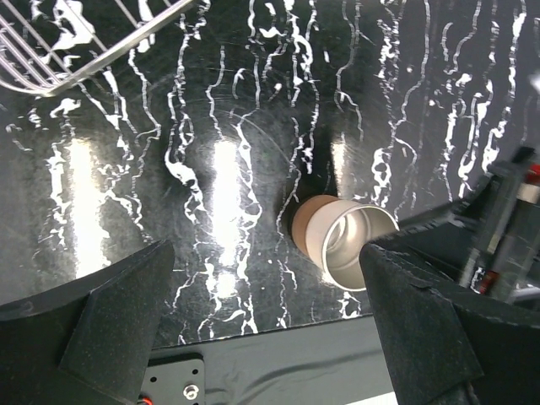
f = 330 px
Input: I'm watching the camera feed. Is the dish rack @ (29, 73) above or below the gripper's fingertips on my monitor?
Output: Above
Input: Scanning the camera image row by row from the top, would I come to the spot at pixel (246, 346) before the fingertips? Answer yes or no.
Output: No
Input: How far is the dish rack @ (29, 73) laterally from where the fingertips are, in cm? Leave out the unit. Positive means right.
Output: -18.4
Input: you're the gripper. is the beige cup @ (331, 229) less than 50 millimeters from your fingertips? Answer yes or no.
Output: No
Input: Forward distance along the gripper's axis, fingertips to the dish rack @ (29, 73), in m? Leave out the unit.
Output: 0.154
